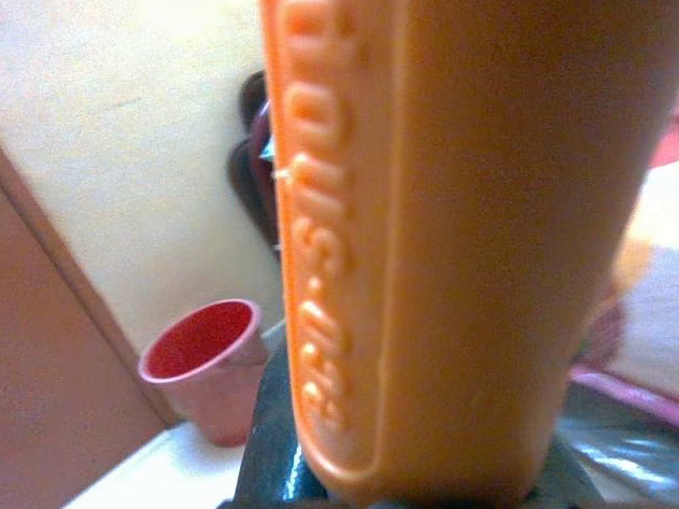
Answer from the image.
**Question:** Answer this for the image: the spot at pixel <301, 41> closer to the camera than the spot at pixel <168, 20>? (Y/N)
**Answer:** Y

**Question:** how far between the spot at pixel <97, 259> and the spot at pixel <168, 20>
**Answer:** My estimate is 22 inches.

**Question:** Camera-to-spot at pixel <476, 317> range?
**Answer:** The depth is 2 inches.

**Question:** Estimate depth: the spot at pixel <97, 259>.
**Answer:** It's roughly 39 inches from the lens.

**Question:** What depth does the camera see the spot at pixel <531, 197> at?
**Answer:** Roughly 2 inches from the viewpoint.

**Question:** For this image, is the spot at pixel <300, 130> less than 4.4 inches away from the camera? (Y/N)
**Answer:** Y

